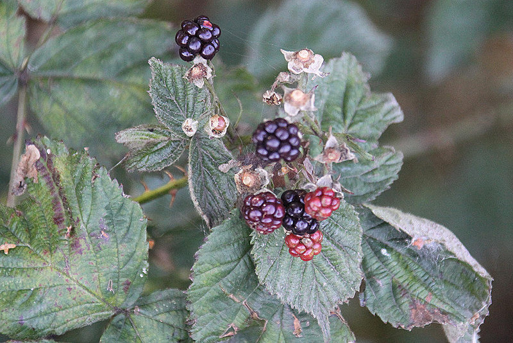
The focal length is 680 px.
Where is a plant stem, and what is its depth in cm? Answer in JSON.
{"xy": [17, 142], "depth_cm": 29.4}
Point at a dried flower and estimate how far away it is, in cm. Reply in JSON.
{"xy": [304, 61], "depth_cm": 23.1}
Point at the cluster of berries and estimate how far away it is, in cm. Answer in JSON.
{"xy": [293, 216], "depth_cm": 22.8}
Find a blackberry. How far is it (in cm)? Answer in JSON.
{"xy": [277, 140], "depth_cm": 21.7}
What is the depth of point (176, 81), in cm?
24.6
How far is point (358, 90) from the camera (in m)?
0.29
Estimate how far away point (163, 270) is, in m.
0.34
